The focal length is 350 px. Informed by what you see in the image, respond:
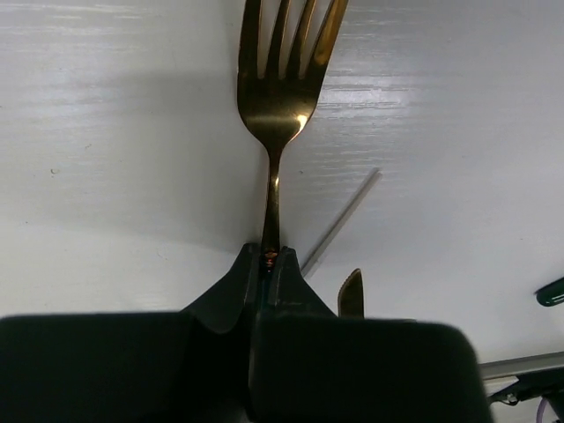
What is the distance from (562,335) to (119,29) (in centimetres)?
40.9

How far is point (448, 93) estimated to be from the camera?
0.356 ft

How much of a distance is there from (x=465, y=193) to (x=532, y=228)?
0.060 m

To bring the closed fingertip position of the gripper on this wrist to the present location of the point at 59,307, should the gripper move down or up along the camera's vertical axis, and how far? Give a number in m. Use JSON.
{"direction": "down", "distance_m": 0.026}

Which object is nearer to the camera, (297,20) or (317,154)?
(297,20)

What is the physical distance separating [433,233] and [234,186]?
0.099m

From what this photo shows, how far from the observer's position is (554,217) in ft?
0.559

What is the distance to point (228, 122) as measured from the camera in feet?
0.340

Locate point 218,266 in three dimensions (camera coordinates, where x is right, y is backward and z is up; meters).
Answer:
(-0.029, -0.155, -0.023)

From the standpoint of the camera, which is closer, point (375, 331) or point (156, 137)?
point (375, 331)

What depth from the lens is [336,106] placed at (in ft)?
0.346

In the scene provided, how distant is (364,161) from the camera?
12.4 cm

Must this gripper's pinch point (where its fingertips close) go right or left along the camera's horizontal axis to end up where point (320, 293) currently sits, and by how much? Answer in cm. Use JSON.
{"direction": "right", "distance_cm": 2.7}

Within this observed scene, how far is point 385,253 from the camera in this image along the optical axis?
6.67 inches

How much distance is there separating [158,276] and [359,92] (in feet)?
0.369

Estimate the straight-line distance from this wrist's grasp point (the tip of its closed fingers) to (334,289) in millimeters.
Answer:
56

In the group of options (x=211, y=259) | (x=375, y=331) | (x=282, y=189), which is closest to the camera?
(x=375, y=331)

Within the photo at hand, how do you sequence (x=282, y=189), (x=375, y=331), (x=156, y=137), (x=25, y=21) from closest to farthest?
(x=375, y=331) → (x=25, y=21) → (x=156, y=137) → (x=282, y=189)

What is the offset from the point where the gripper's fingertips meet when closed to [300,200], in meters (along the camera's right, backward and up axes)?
(0.013, 0.017, 0.022)

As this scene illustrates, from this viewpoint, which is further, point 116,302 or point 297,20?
point 116,302

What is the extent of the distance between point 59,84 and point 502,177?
159 millimetres

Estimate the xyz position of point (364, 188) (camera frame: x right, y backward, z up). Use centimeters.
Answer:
(3.2, -13.3, 1.0)

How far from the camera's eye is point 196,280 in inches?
6.30

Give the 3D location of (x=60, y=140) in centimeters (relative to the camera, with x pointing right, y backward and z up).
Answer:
(-6.4, -9.9, 2.1)

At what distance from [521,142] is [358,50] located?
8.0cm

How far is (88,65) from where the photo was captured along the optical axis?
0.085m

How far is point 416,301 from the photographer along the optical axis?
215mm
